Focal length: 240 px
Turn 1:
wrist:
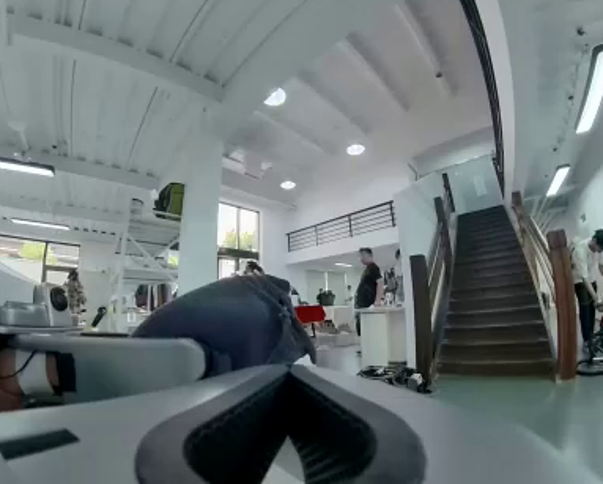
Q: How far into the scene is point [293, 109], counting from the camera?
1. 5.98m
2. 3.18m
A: 1
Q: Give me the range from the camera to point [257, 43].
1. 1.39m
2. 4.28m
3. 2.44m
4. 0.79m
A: 1
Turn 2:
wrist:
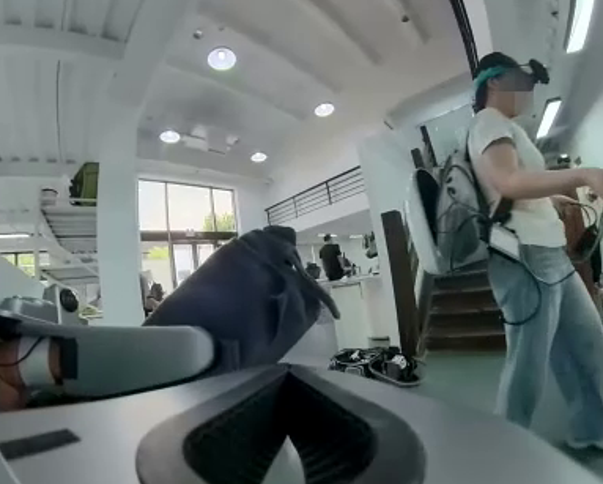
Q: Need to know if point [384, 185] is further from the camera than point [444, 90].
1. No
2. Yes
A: 1
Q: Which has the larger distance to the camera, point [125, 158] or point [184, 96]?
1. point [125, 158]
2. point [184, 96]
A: 2
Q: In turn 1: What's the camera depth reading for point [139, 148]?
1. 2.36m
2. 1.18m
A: 1
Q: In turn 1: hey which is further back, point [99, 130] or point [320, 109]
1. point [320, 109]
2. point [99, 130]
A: 1
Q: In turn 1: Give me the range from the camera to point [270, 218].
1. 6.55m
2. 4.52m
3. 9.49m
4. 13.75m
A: 3
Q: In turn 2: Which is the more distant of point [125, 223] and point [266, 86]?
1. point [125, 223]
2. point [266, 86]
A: 2
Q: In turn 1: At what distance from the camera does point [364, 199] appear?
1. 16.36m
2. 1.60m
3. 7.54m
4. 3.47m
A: 3
